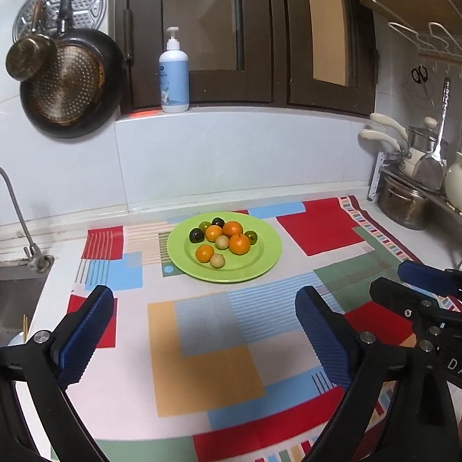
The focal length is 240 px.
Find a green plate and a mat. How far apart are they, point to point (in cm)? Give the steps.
Green plate: pixel (265, 258), depth ≈ 41.6 cm
Mat: pixel (207, 366), depth ≈ 25.9 cm
Offset in the image plane ≈ 15.8 cm
Depth offset = 41.6 - 25.9 = 15.7 cm
Straight-line distance = √(offset in the image plane² + depth offset²) = √(15.8² + 15.7²) = 22.3 cm
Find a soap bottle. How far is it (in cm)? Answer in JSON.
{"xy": [174, 76], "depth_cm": 39.9}
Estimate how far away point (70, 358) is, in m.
0.065
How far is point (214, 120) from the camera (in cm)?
45.9
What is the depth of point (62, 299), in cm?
34.9
